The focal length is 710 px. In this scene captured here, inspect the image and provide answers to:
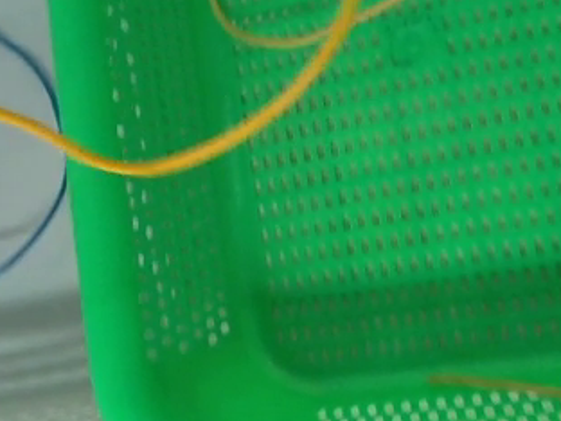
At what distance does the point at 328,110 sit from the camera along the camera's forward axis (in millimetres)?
336

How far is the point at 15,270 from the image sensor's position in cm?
36.6

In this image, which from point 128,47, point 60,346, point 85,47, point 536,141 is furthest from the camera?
point 60,346

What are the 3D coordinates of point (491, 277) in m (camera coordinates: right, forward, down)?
(0.092, 0.316, 0.030)

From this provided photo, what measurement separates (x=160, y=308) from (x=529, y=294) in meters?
0.16

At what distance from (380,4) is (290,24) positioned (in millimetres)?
43

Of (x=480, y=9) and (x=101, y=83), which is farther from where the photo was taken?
(x=480, y=9)

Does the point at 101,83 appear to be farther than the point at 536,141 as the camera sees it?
No

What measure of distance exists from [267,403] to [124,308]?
9.0 cm

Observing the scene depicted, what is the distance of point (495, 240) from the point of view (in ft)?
1.03

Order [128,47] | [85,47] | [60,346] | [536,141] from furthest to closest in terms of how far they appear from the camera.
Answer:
1. [60,346]
2. [536,141]
3. [128,47]
4. [85,47]

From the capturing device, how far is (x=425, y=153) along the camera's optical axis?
32.6cm

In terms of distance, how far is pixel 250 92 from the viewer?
34.4cm

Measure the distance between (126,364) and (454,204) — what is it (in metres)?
0.16

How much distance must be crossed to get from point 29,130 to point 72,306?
0.313 ft

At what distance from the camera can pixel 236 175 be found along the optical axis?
0.34 meters

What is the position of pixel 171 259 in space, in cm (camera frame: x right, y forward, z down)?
(-4.4, 28.5, 2.0)

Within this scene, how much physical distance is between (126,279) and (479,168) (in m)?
0.16

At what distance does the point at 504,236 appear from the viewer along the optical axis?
0.32 m

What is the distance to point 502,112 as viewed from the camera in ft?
1.04

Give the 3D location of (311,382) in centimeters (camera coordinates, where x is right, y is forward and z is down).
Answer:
(1.4, 32.7, 7.9)

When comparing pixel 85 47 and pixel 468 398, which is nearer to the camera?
pixel 85 47

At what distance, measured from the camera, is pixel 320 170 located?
334mm
